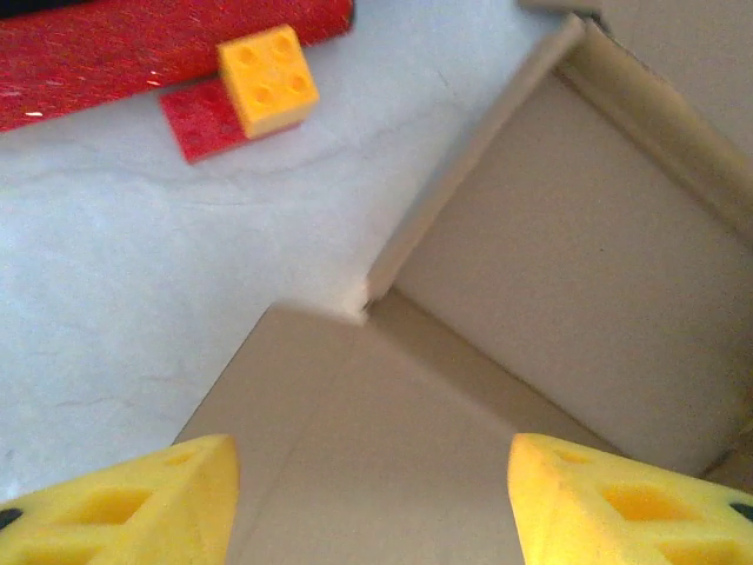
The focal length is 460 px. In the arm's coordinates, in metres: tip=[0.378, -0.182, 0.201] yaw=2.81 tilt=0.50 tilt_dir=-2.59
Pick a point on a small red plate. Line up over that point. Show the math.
Small red plate: at (194, 121)
Spot straight below the gripper: (284, 347)
Offset right in the image ≈ -0.035 m
Offset up in the image ≈ 0.104 m
Image right, in the arm's axes = (cos(yaw), sin(yaw)) = (cos(2.81), sin(2.81)) = (-0.946, 0.326)
Image up, in the arm's axes = (-sin(yaw), cos(yaw)) = (-0.326, -0.946)
Move = offset right × image right + offset up × image up = -0.035 × (-0.946, 0.326) + 0.104 × (-0.326, -0.946) = (-0.001, -0.110) m
New position = tip + move = (0.378, -0.182) + (-0.001, -0.110) = (0.377, -0.292) m
Length of the move = √((-0.001)² + (-0.110)²) = 0.110 m
Lined up already (within 0.02 m)? 0.110 ≥ 0.02, so no
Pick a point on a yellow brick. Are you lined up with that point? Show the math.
Yellow brick: at (271, 94)
Spot straight below the gripper: (284, 347)
Offset right in the image ≈ -0.003 m
Offset up in the image ≈ 0.107 m
Image right, in the arm's axes = (cos(yaw), sin(yaw)) = (cos(2.81), sin(2.81)) = (-0.946, 0.326)
Image up, in the arm's axes = (-sin(yaw), cos(yaw)) = (-0.326, -0.946)
Move = offset right × image right + offset up × image up = -0.003 × (-0.946, 0.326) + 0.107 × (-0.326, -0.946) = (-0.032, -0.102) m
New position = tip + move = (0.378, -0.182) + (-0.032, -0.102) = (0.346, -0.284) m
Length of the move = √((-0.032)² + (-0.102)²) = 0.107 m
Lined up (within 0.02 m)? 0.107 ≥ 0.02, so no
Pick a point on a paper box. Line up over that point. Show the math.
Paper box: at (566, 271)
Spot straight below the gripper: (284, 347)
Offset right in the image ≈ 0.201 m
Offset up in the image ≈ 0.027 m
Image right, in the arm's axes = (cos(yaw), sin(yaw)) = (cos(2.81), sin(2.81)) = (-0.946, 0.326)
Image up, in the arm's axes = (-sin(yaw), cos(yaw)) = (-0.326, -0.946)
Move = offset right × image right + offset up × image up = 0.201 × (-0.946, 0.326) + 0.027 × (-0.326, -0.946) = (-0.199, 0.040) m
New position = tip + move = (0.378, -0.182) + (-0.199, 0.040) = (0.179, -0.142) m
Length of the move = √((-0.199)² + 0.040²) = 0.203 m
Lined up already (within 0.02 m)? 0.203 ≥ 0.02, so no
